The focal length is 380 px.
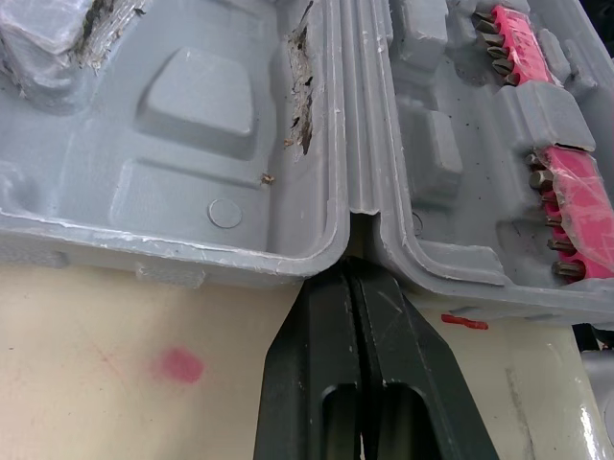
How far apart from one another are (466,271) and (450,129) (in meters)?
0.05

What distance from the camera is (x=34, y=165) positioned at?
3.26 inches

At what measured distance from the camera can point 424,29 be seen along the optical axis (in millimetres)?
129

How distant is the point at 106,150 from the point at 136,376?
0.177 feet

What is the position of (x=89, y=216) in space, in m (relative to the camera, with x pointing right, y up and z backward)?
(-0.049, 0.003, -0.085)

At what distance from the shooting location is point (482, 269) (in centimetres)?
8.4

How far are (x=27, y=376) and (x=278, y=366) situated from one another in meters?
0.06

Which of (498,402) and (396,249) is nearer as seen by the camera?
(396,249)

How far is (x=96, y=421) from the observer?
80 millimetres

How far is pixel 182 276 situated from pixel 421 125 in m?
0.08

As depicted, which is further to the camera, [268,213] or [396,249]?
[268,213]

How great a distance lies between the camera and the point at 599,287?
98 mm

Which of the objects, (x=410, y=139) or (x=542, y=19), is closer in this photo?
(x=410, y=139)

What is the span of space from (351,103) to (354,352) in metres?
0.06

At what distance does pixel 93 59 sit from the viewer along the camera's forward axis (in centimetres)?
9.1

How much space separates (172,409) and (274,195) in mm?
57

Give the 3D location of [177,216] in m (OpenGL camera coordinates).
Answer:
(-0.032, 0.003, -0.093)

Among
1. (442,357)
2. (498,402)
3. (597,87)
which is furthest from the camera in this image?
(597,87)

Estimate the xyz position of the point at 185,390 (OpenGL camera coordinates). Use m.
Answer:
(-0.028, -0.037, -0.086)

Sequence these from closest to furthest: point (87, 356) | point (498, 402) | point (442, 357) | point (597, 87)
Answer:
point (442, 357)
point (87, 356)
point (498, 402)
point (597, 87)

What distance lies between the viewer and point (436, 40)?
0.424 ft

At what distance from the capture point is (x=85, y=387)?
0.08 metres

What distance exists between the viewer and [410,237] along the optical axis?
3.09 inches
